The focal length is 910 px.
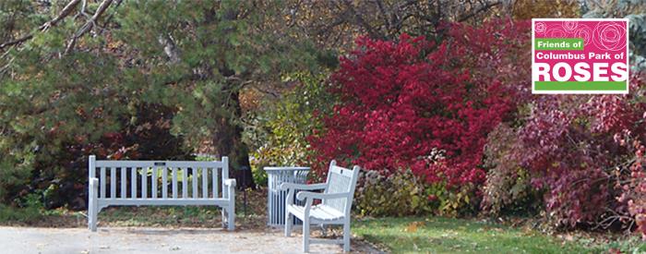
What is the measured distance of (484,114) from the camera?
1239cm

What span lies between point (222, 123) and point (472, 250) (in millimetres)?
5440

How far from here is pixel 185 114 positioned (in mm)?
11766

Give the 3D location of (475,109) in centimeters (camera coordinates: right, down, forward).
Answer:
(218, -25, 1293)

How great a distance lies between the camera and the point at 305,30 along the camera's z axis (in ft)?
50.8

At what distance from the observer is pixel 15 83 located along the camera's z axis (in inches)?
430

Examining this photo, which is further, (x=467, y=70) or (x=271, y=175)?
(x=467, y=70)

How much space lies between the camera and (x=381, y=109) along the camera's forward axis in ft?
42.3

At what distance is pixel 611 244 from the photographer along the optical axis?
9750 millimetres

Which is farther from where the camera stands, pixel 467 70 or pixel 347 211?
pixel 467 70

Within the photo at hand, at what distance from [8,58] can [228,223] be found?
3675mm

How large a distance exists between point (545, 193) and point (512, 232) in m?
0.88

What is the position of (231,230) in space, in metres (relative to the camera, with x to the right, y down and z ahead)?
(-1.07, 1.20, 10.52)

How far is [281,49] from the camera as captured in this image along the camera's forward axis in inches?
486

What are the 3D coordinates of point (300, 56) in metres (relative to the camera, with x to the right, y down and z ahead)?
(-0.31, -0.95, 12.28)

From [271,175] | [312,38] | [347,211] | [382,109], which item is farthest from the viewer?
[312,38]

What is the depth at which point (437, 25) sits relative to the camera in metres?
15.5

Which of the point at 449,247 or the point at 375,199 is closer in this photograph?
the point at 449,247

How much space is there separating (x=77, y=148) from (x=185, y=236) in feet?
14.5

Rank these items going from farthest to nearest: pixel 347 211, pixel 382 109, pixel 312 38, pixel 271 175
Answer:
pixel 312 38 > pixel 382 109 > pixel 271 175 > pixel 347 211

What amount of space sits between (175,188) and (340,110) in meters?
3.46

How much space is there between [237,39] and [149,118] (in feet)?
10.1

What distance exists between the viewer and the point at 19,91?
10.9 meters
